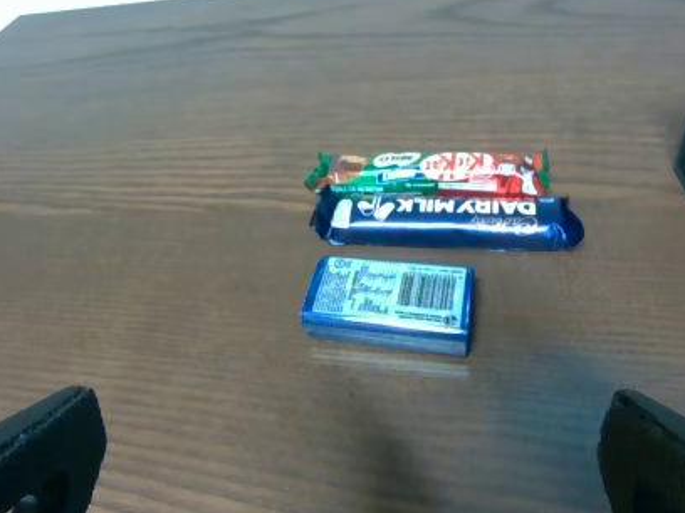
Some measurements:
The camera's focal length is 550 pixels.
[INFO] end effector tip to the barcode packet near x=397, y=304 distance: 155 mm
[INFO] end effector approach offset of the blue-wrapped chocolate bar near x=400, y=220: 195 mm
[INFO] distance from fingertips to the KitKat bar near x=445, y=175: 231 mm
